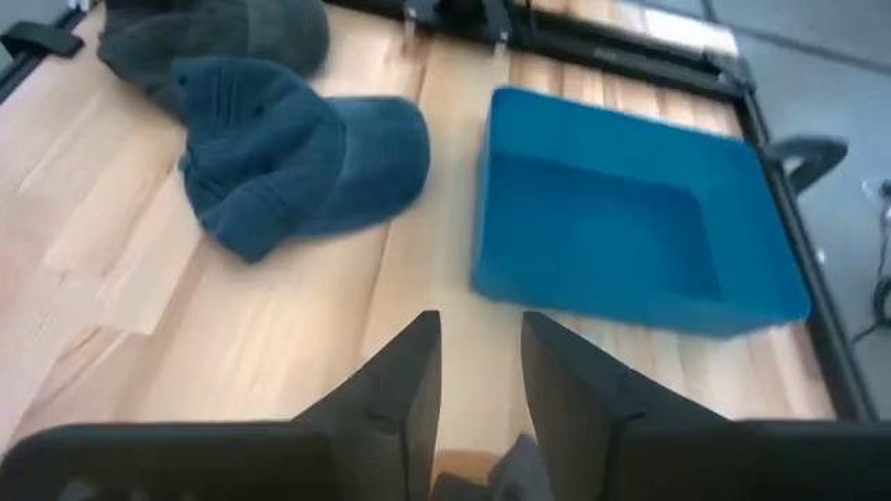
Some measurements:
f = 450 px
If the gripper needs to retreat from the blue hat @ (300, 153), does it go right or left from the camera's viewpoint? Right
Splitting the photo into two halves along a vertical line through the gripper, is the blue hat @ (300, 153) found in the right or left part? Left
